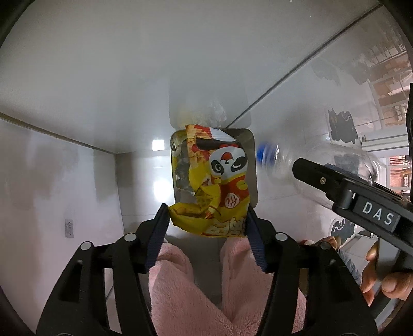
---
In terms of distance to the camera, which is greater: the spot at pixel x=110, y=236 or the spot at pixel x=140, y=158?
spot at pixel x=140, y=158
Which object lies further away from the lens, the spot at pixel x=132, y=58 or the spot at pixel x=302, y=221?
spot at pixel x=302, y=221
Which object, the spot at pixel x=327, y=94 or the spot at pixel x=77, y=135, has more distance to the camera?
spot at pixel x=77, y=135
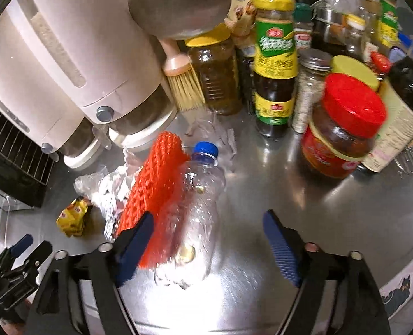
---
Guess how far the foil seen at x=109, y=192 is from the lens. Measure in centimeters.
17.9
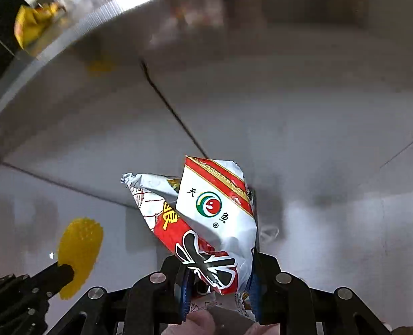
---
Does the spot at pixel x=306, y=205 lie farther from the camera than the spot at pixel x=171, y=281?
yes
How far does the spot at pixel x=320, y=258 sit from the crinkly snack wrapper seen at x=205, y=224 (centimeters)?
70.6
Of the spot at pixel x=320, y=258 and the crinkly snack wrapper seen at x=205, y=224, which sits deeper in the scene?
spot at pixel x=320, y=258
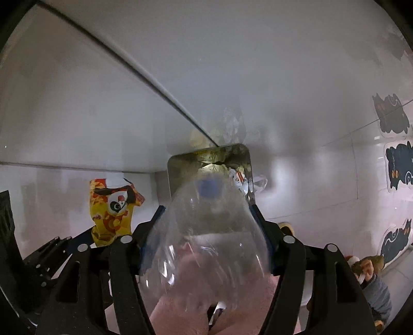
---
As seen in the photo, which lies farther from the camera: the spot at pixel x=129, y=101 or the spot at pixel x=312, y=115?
spot at pixel x=312, y=115
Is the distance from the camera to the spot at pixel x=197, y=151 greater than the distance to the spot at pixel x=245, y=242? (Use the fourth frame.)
yes
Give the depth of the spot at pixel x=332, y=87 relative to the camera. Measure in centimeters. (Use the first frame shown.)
13.6
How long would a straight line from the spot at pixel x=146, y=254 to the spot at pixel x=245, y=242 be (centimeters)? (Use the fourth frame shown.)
5.3
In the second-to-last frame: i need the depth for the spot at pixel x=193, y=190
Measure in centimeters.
8.9
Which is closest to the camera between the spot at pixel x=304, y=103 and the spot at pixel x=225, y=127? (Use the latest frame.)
spot at pixel x=304, y=103
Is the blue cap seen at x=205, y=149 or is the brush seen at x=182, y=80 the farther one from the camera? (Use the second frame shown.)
brush
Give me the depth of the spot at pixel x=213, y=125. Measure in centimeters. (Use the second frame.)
19.7
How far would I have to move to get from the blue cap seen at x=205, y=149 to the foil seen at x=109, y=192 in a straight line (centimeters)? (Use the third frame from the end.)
12.5
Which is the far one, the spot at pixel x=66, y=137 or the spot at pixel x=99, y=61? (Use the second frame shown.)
spot at pixel x=66, y=137
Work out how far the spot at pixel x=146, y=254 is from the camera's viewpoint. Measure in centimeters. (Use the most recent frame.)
7.1
